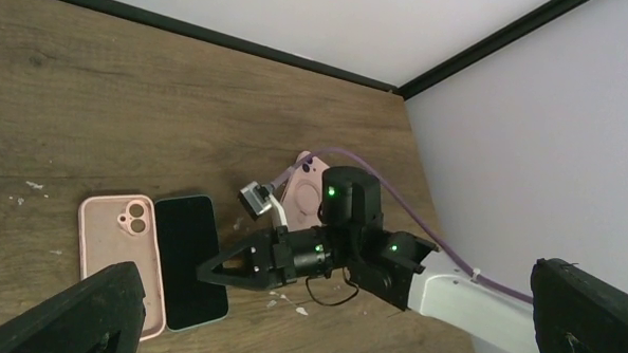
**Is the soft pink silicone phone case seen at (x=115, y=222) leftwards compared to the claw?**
Yes

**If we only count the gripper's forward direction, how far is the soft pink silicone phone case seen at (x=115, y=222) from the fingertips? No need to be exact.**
29 cm forward.

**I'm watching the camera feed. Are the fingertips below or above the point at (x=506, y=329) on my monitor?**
Above.

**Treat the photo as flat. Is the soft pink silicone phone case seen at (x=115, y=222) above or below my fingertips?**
Above.

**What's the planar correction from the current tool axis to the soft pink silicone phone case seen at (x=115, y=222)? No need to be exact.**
24 cm left, 21 cm down.

